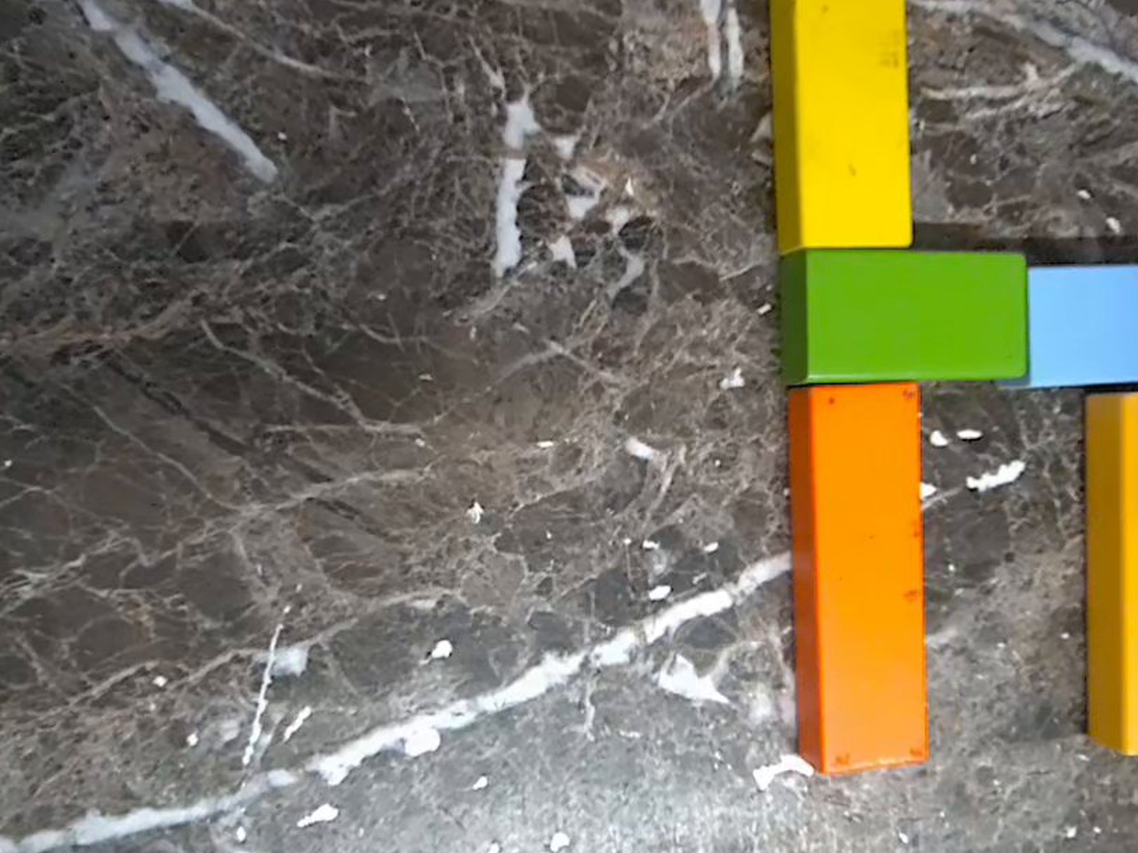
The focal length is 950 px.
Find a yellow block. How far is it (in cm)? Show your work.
Location: (844, 39)
Endpoints: (770, 42), (907, 37)
Span in pixels = √((907 − 770)² + (42 − 37)²) = 137 px
Physical span ≈ 3.4 cm
Distance from the camera = focal length × physical span / span in pixels = 950 × 3.4 / 137 = 23.6 cm
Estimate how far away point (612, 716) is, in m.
0.232
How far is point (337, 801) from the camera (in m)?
0.218
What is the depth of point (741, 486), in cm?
23.8
